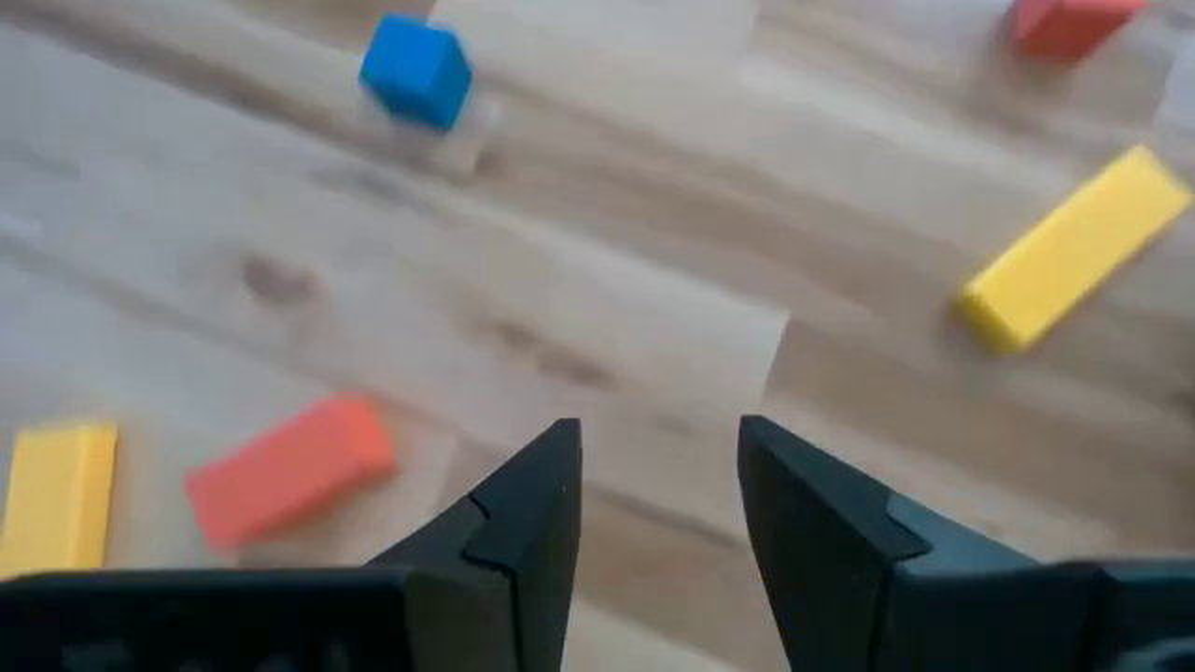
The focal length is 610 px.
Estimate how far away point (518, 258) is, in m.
0.25
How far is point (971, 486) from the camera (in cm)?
23.4
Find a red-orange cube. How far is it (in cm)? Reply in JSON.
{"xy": [305, 463], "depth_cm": 21.0}
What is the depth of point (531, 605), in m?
0.07
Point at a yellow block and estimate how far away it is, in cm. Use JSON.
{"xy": [1126, 204], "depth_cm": 22.9}
